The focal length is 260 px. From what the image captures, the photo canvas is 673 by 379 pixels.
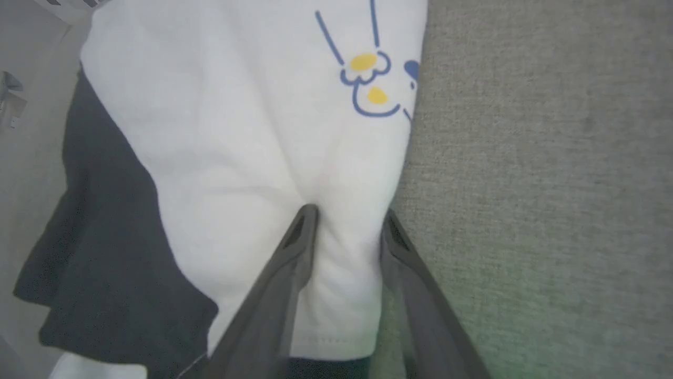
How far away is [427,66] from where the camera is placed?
113mm

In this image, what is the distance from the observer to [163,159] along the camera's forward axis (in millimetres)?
149

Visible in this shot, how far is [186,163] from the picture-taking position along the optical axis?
0.468ft

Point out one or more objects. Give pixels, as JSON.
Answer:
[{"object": "garment", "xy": [237, 131]}]
